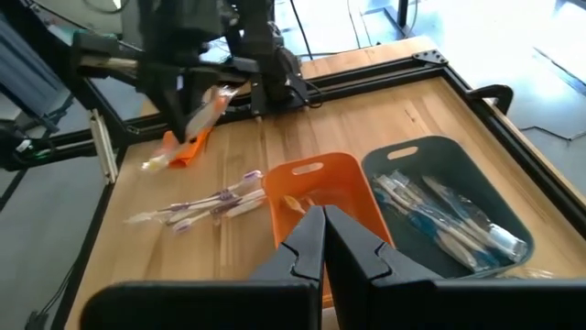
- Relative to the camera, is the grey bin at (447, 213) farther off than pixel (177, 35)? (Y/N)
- Y
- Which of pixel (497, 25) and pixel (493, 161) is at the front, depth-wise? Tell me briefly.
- It's pixel (493, 161).
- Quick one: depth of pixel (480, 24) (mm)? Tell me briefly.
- I'd estimate 2382 mm.
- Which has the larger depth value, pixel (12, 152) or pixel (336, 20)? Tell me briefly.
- I'd go with pixel (336, 20).
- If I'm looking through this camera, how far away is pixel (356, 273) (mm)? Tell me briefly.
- Depth: 65 mm.
